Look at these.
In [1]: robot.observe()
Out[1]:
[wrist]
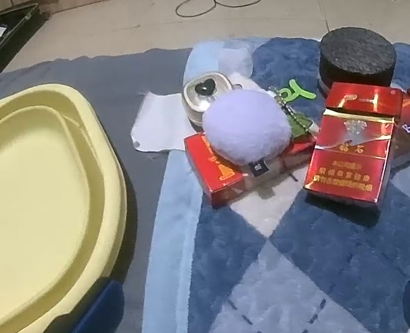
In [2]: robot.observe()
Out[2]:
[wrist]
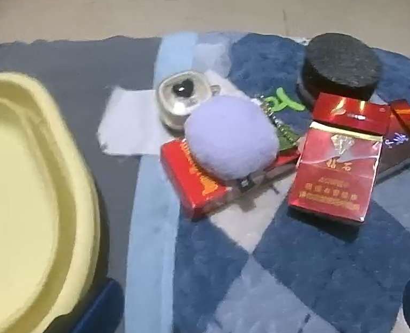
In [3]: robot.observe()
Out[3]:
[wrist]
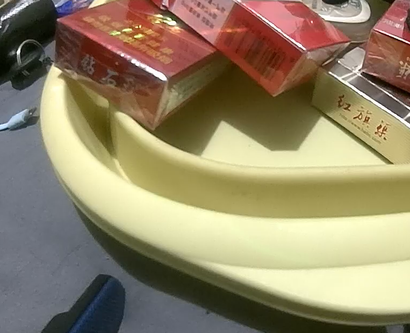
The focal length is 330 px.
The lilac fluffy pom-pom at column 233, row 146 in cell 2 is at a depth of 8.3 inches.
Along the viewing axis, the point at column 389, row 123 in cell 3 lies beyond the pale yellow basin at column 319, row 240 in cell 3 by 2.1 inches.
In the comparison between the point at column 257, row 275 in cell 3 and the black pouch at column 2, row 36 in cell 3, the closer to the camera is the point at column 257, row 275 in cell 3.
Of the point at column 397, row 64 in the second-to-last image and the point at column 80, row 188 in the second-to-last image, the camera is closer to the point at column 80, row 188 in the second-to-last image.
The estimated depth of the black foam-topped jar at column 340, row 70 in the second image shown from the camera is 9.6 inches.
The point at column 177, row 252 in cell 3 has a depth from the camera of 2.9 inches.
